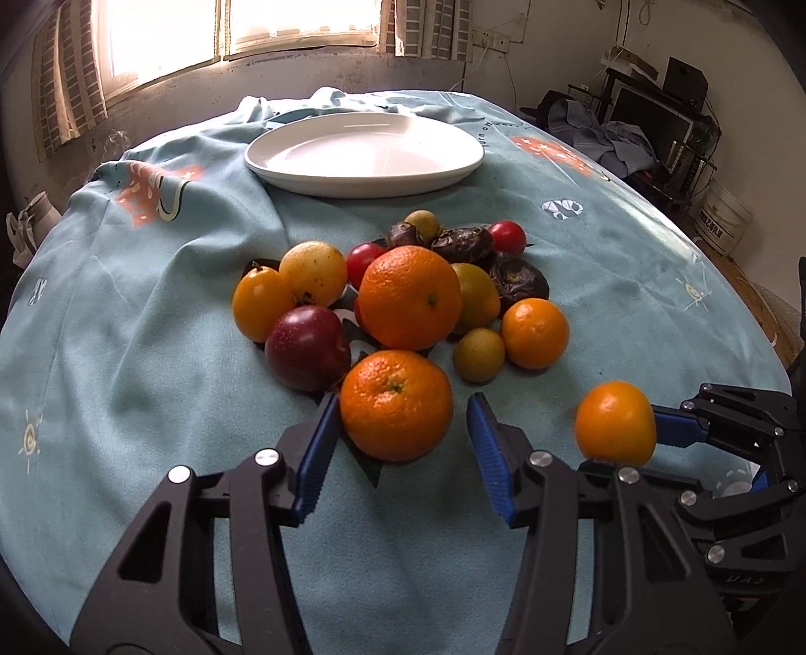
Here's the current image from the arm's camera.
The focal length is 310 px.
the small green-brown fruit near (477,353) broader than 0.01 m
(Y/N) Y
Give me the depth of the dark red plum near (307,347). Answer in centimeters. Around 12 cm.
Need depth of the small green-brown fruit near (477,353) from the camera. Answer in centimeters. Depth: 14 cm.
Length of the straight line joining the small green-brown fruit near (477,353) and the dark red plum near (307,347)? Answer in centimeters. My estimate is 8 cm.
